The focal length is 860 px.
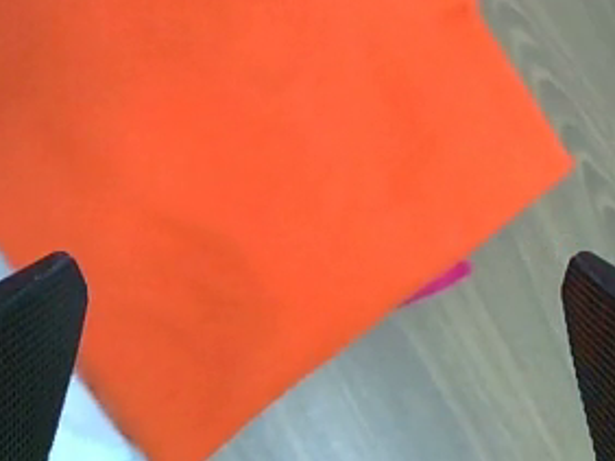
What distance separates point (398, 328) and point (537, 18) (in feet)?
0.569

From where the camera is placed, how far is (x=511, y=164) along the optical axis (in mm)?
351

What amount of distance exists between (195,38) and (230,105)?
0.026 meters

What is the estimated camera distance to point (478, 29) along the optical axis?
347mm

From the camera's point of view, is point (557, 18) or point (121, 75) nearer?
point (121, 75)

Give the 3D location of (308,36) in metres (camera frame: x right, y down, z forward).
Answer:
(0.001, -0.071, 0.306)

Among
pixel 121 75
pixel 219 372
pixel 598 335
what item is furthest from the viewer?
pixel 219 372

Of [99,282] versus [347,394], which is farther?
[347,394]

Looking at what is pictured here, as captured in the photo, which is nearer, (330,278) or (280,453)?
(330,278)

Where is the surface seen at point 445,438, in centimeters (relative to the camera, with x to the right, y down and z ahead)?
(6.8, 10.0, 42.0)

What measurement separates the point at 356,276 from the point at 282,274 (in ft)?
0.099

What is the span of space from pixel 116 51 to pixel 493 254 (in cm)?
22.6

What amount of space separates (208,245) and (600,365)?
181mm

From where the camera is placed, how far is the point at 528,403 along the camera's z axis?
0.435m

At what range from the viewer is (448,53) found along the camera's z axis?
33.8 cm

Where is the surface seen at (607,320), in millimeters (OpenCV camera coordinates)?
(45, 13, 126)

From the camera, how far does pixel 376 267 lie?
0.323 m

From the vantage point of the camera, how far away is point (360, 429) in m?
0.405

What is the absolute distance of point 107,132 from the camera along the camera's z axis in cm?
27.6

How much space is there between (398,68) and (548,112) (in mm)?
138

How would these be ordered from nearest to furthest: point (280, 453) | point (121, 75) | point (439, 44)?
point (121, 75) → point (439, 44) → point (280, 453)

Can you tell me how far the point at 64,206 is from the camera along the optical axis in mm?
272

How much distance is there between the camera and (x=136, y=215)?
28.1cm
